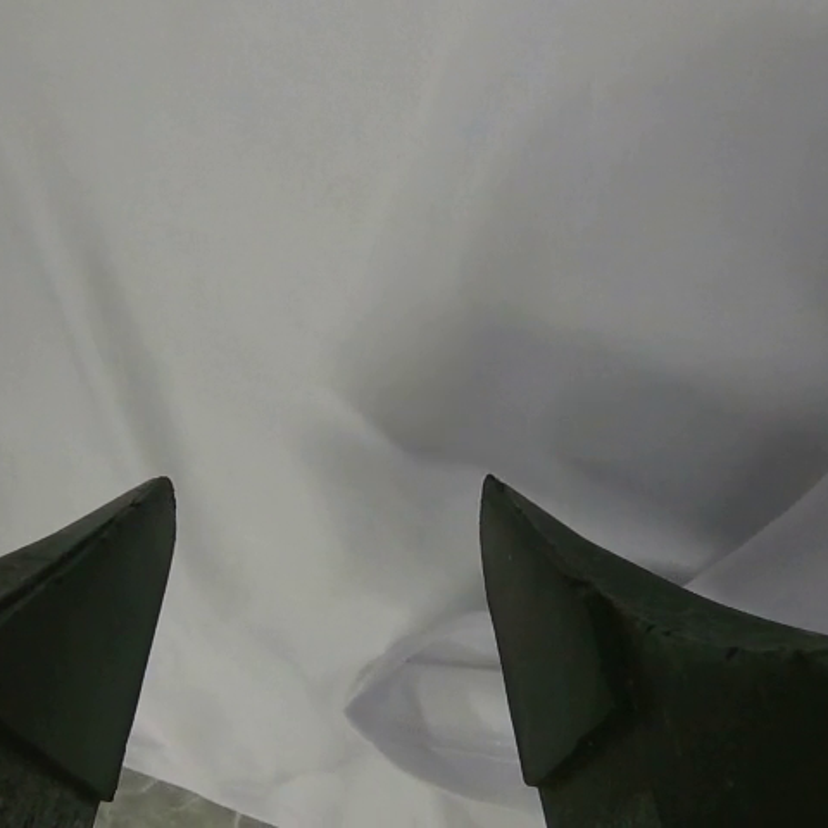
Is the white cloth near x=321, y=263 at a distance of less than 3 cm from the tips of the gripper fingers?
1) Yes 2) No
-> 2
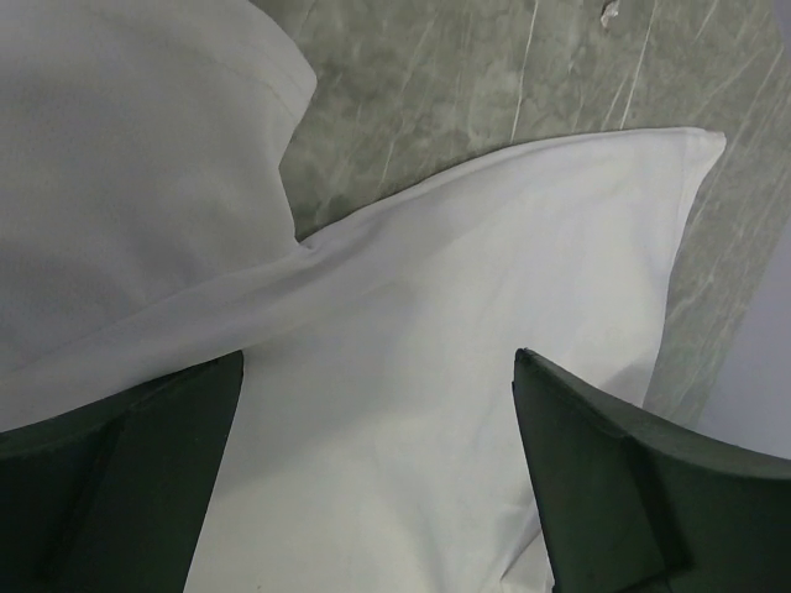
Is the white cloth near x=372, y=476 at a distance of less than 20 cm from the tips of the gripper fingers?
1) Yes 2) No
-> 1
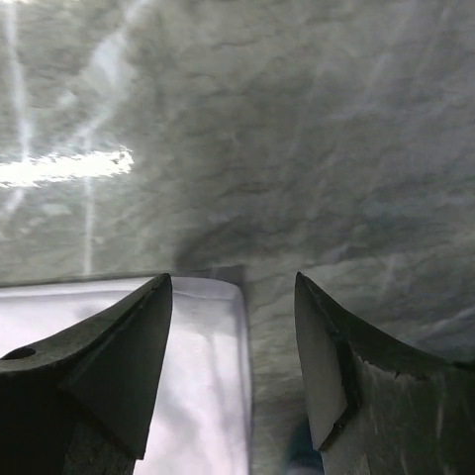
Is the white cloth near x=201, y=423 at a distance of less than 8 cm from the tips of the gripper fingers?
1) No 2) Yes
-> 1
